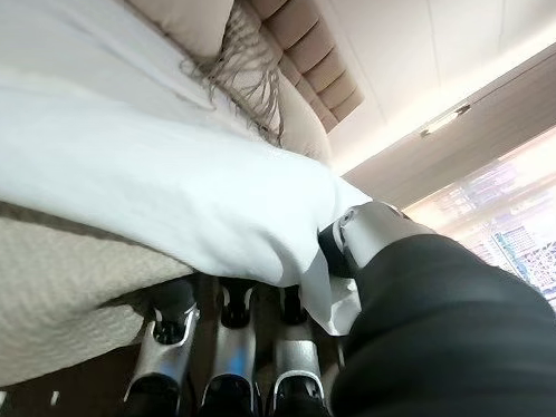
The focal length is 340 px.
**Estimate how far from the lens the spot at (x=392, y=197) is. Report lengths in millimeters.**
3349 millimeters

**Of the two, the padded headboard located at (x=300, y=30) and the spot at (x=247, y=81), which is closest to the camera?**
the spot at (x=247, y=81)

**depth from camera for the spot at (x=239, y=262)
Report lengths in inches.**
3.8 inches

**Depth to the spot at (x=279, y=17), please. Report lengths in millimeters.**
1510 millimeters

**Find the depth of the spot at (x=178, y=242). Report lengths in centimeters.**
9.2 centimeters

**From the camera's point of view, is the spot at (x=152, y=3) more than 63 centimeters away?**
yep

